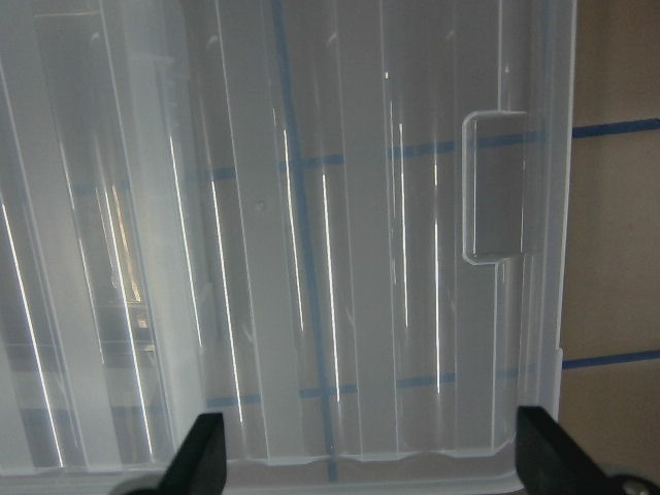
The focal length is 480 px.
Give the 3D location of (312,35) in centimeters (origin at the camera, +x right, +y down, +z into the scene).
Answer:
(-1.7, -18.7, 42.2)

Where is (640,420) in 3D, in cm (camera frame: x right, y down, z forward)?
(34.0, 19.0, 52.5)

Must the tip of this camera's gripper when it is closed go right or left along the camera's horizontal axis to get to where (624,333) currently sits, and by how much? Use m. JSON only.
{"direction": "right", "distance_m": 0.292}

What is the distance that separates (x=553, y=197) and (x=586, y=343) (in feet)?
0.98

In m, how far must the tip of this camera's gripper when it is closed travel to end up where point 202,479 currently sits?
0.06

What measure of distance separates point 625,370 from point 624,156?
228 mm

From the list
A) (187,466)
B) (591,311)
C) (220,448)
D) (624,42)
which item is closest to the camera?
(187,466)

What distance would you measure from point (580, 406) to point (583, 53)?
14.25 inches

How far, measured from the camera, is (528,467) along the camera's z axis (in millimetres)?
137

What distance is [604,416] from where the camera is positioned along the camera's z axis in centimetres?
52.3

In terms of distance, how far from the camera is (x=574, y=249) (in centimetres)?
47.4

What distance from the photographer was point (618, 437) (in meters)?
0.53

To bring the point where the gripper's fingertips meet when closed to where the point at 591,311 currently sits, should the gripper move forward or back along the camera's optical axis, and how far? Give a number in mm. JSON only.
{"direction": "forward", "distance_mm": 331}

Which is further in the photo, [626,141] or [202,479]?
[626,141]

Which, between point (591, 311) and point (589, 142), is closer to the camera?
point (589, 142)

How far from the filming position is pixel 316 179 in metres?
0.45

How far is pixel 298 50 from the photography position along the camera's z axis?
1.394ft

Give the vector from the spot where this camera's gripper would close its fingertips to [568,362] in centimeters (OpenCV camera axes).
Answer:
(23.8, 6.4, 34.5)

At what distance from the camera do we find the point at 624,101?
439 millimetres

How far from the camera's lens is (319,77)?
1.415 ft

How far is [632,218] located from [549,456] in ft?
1.40

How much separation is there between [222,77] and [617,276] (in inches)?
16.86

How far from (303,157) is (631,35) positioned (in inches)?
12.32

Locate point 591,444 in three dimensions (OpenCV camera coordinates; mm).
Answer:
(289, 220, 532)

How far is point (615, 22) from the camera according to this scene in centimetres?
42.2

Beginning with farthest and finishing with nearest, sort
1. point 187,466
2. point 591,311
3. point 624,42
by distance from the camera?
point 591,311
point 624,42
point 187,466

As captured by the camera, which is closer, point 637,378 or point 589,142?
point 589,142
